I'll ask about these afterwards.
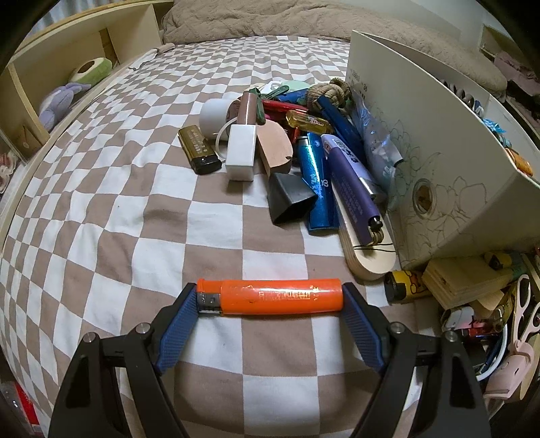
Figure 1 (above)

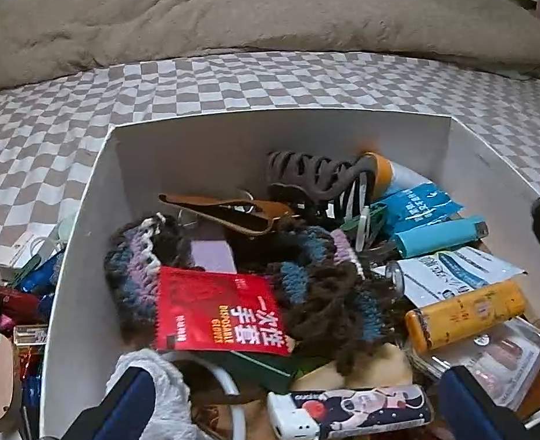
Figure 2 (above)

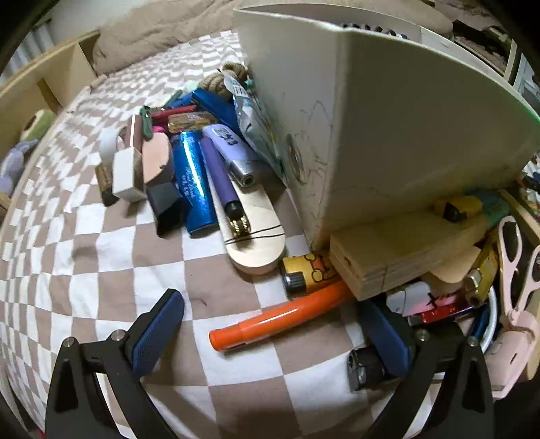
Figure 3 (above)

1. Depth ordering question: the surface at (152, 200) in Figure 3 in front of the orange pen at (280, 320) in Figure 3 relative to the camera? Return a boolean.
false
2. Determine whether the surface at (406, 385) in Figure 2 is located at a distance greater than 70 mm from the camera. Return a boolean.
true
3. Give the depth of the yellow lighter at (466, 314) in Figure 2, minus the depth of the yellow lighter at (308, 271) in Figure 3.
60 mm
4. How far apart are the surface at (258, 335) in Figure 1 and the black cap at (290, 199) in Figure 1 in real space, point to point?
85 mm
